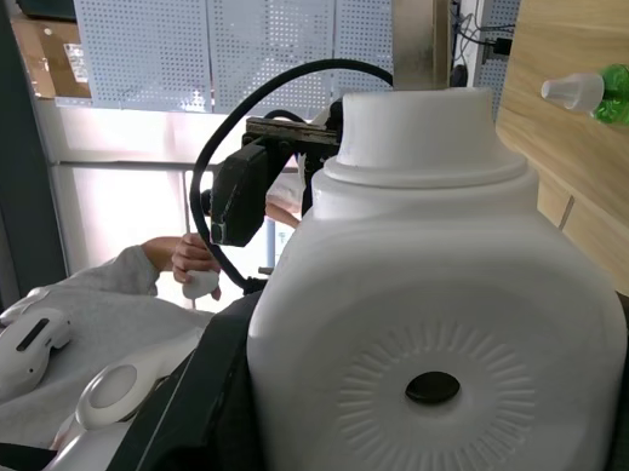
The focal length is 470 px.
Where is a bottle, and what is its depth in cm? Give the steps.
Position in the image: (617, 95)
Edge pixels: (597, 118), (600, 71)
Apparent size = √((600 - 597)² + (118 - 71)²) = 47 px
Actual size ≈ 3.5 cm
Distance = focal length × actual size / apparent size = 470 × 3.5 / 47 = 35.0 cm
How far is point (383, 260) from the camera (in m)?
0.06
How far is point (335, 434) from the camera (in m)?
0.07
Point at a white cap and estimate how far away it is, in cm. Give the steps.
Position in the image: (577, 92)
Edge pixels: (542, 92), (602, 92)
Apparent size = 602 - 542 = 60 px
Actual size ≈ 4.4 cm
Distance = focal length × actual size / apparent size = 470 × 4.4 / 60 = 34.5 cm
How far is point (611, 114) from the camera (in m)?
0.35
